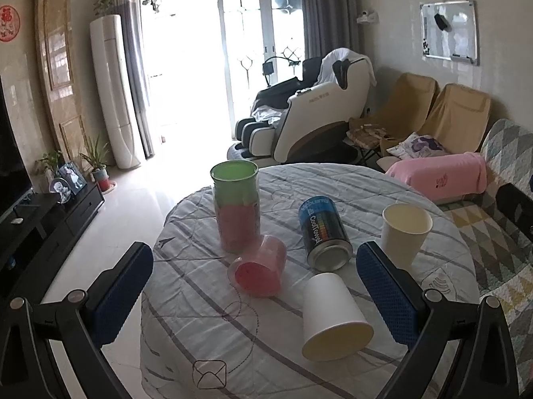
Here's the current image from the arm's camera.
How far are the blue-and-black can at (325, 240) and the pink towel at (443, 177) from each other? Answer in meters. ~0.916 meters.
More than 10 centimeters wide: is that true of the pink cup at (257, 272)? No.
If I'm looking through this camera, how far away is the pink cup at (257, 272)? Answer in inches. ~10.8 inches.
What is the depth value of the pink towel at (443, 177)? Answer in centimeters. ~83.7 centimeters.
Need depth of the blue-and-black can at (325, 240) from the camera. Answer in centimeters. ~29.8 centimeters.
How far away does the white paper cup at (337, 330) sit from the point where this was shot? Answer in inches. ~6.9 inches.
